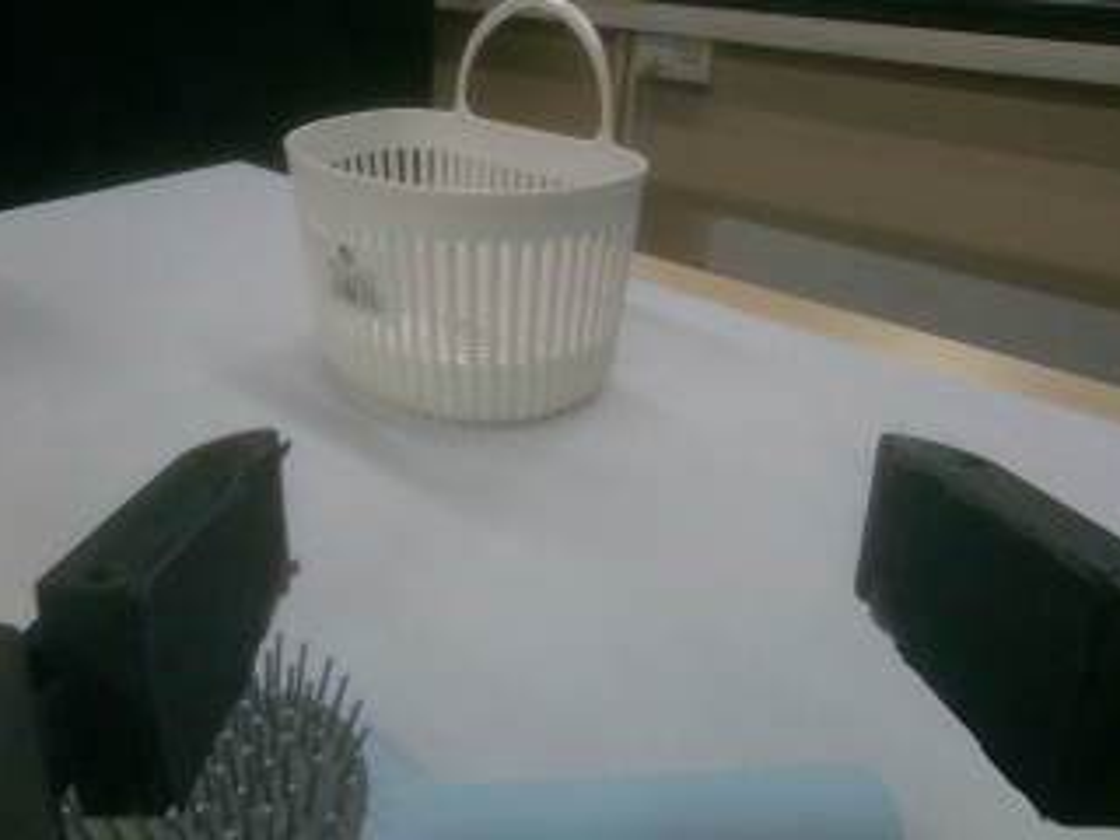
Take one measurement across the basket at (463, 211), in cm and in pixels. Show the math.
True size ~ 13.9 cm
Edge pixels: (306, 245), (638, 190)
Size in the image = sqrt((638 - 306)**2 + (245 - 190)**2) = 337 px
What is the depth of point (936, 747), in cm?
20.2
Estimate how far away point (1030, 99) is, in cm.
136.3
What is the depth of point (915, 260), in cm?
165.6
